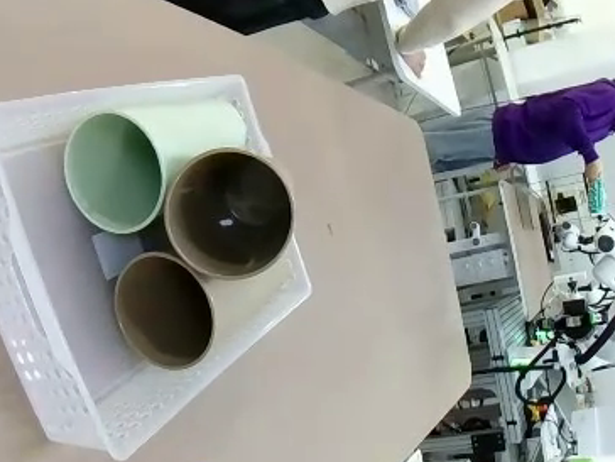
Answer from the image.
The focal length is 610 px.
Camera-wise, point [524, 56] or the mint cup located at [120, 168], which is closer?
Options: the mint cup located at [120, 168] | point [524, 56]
the mint cup located at [120, 168]
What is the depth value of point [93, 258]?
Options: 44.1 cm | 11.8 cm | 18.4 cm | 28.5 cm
44.1 cm
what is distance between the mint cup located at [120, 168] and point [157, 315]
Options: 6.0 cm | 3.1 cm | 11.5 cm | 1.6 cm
11.5 cm
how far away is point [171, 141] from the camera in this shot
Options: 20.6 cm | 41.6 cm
41.6 cm
